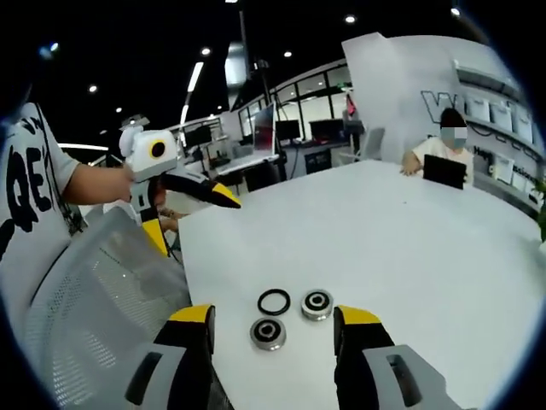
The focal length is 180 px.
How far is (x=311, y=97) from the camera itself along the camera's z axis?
273.3 centimetres

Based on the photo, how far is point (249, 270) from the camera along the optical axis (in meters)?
0.301

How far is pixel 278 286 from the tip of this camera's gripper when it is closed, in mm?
141

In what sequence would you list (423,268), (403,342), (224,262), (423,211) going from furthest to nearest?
(423,211) > (224,262) > (423,268) > (403,342)

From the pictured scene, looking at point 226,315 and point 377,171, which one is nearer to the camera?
point 226,315

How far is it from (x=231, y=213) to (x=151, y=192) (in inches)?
12.69

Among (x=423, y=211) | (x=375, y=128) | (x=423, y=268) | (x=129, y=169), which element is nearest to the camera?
(x=129, y=169)

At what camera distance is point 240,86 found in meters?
0.521

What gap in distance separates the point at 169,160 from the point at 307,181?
22.23 inches

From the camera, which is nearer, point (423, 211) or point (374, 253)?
point (374, 253)

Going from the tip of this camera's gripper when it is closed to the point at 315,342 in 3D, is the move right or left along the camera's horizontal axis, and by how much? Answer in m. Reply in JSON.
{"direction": "right", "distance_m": 0.043}

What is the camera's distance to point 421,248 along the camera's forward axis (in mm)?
261

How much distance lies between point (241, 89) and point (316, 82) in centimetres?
290.9

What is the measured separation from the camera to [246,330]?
0.196 m

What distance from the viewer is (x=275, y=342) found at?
164 millimetres

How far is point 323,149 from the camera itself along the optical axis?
1821 mm

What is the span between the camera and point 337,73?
211.7cm

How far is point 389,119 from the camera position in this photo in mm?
1447

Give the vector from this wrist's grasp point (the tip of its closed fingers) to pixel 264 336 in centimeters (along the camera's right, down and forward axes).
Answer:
(-1.6, 7.0, 4.5)

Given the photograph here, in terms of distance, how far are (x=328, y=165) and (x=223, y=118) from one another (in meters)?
3.025

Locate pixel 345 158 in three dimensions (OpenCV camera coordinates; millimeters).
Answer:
(674, -571, 1574)

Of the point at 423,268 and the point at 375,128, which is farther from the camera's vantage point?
the point at 375,128

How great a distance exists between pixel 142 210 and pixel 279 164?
73.6 centimetres

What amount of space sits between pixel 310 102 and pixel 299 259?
11.118 feet

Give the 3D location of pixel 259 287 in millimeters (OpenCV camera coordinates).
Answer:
(-23, 107, 263)

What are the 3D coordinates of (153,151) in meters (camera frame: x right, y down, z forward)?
(-0.161, -0.088, 0.188)

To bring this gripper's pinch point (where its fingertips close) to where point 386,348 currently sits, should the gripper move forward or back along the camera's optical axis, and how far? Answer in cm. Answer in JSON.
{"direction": "back", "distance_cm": 7.4}
